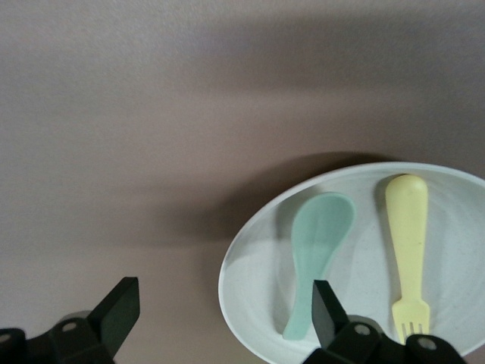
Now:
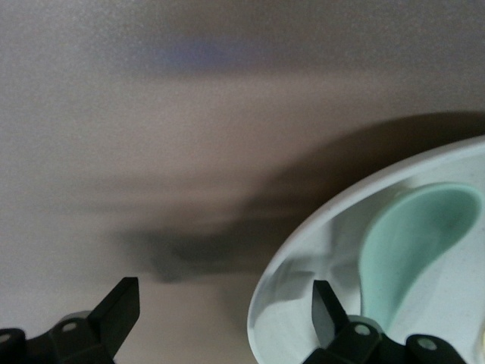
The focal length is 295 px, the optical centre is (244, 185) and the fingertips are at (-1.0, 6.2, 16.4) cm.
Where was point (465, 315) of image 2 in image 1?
[376, 293]
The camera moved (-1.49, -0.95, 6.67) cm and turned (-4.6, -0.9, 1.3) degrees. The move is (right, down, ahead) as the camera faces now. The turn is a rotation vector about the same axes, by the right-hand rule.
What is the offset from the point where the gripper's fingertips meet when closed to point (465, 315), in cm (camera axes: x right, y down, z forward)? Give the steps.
Same point in image 1: (376, 293)
Lens distortion: small
Corrected for the turn = (376, 293) rotated by (4.6, 0.9, -1.3) degrees = (380, 265)
Shift in x = 380 - 465 = -85 px
Pixels from centre = 380 - 244 = 136 px
Depth = (focal length * move right - pixels from centre * move ahead) / shift = (295 * (-1.49) - 136 * 6.67) / (-85) = (-439.55 - 907.12) / (-85) = -1346.67 / (-85) = 15.8 cm
Right of the camera = (x - centre x) * depth / focal length = (465 - 244) * 15.8 / 295 = 11.8 cm
Down from the camera = (y - centre y) * depth / focal length = (315 - 185) * 15.8 / 295 = 7.0 cm
From the fingertips = (right, down, depth) - fingertips = (11.8, 7.0, 15.8) - (-1.0, 6.2, 16.4) = (12.8, 0.8, -0.6) cm
If I closed now, would that point be between the fingertips? no
